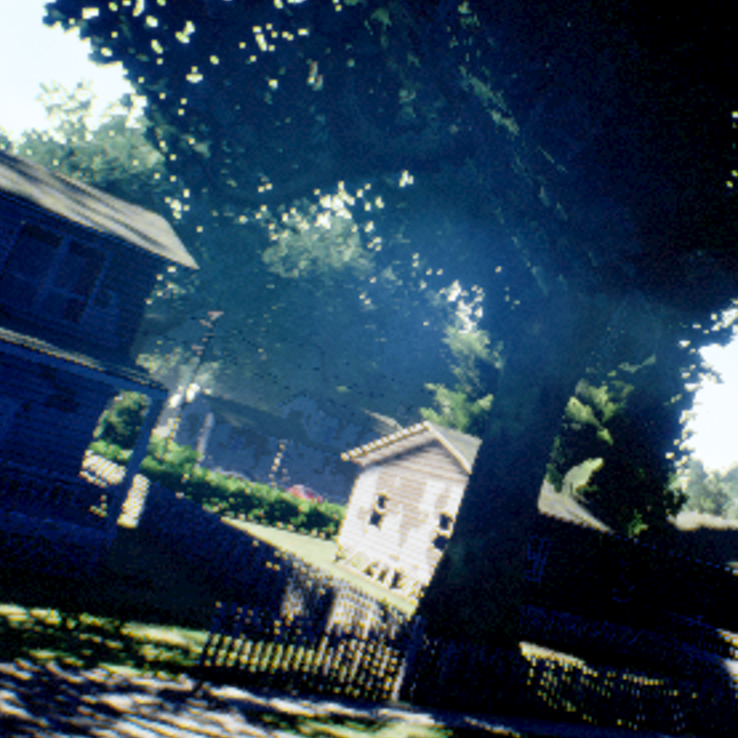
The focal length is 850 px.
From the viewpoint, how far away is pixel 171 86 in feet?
50.2

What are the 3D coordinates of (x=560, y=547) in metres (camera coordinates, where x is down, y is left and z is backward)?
(6.80, -7.53, -32.20)

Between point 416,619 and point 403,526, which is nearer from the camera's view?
point 416,619

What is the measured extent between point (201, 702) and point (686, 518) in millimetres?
31660

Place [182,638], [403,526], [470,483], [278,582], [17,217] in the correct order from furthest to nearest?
[403,526] > [17,217] > [278,582] > [470,483] > [182,638]

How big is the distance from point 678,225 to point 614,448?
17517mm

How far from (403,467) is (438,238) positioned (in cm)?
1539

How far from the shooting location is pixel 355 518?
38.8m

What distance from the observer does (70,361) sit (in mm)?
20391

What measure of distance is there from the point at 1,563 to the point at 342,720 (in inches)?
366

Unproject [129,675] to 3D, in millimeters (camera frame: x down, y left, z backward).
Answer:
(4678, 3460, -14531)

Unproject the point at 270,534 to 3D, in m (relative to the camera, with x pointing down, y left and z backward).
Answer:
(7.95, 4.26, -44.17)

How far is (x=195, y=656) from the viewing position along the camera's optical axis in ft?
54.8

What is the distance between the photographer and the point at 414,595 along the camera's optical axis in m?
33.2

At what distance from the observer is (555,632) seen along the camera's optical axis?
32338mm

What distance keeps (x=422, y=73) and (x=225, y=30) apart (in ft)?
10.9

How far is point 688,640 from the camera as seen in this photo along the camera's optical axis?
3573cm

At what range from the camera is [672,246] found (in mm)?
19523

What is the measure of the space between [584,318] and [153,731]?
1207 cm

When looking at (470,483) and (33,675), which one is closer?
(33,675)

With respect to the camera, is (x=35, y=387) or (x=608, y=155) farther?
(x=35, y=387)

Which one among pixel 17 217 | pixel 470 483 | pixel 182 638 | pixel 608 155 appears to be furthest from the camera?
pixel 17 217

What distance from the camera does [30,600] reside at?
58.8 feet
